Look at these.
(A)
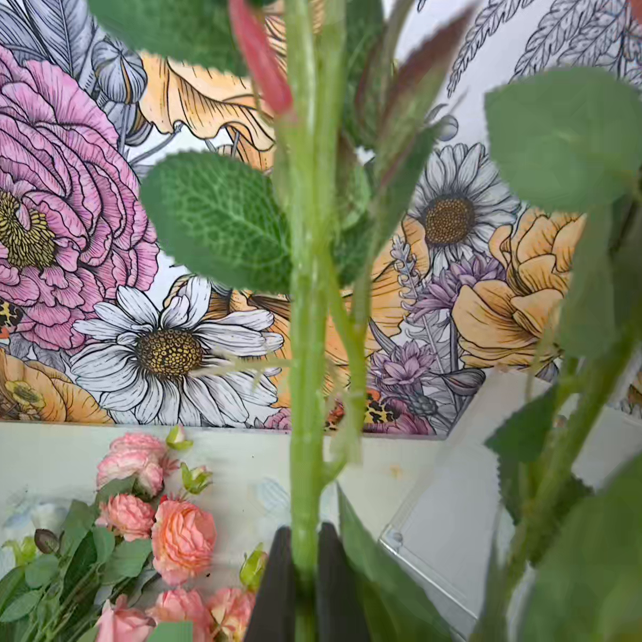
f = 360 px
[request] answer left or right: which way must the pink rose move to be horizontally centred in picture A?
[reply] right
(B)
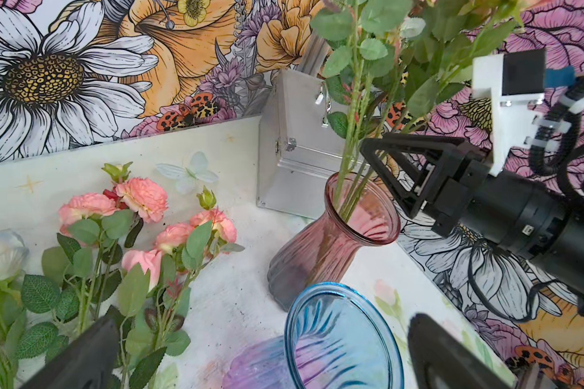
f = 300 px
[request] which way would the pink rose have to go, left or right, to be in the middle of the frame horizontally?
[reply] right
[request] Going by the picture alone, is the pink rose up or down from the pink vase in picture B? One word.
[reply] up
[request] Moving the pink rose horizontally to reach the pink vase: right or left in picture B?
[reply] right
